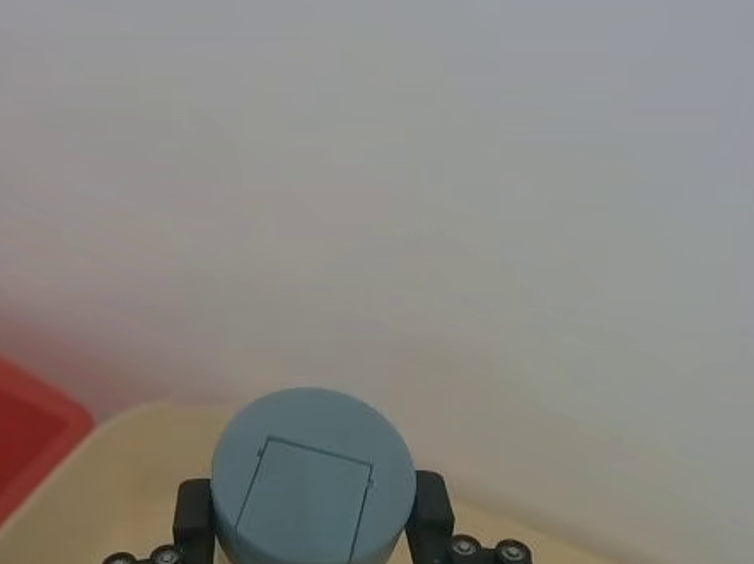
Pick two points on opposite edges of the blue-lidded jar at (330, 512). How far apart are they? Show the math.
Physical size ≈ 4.5 cm
Edges: (217, 518), (409, 508)
Apparent size = sqrt((409 - 217)^2 + (518 - 508)^2) = 192 px
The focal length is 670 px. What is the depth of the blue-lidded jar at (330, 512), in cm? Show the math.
Depth = focal length * physical size / apparent size = 670 * 4.5 / 192 = 15.7 cm
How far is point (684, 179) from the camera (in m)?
0.187
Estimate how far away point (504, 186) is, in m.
0.206
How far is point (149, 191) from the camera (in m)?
0.252
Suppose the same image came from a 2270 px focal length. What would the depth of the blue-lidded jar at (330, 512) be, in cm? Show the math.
Depth = focal length * physical size / apparent size = 2270 * 4.5 / 192 = 53.2 cm
